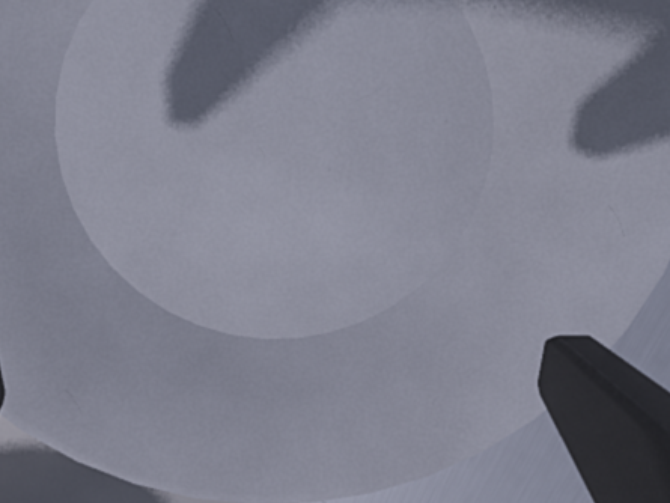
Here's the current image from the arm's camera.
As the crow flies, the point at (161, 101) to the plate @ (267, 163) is 25 mm.
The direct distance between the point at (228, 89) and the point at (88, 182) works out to 37 mm.
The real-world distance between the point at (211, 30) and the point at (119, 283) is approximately 61 mm.
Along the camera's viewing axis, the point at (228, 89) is 135 mm out.
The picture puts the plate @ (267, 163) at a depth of 142 mm.
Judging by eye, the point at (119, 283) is 150 mm from the camera.
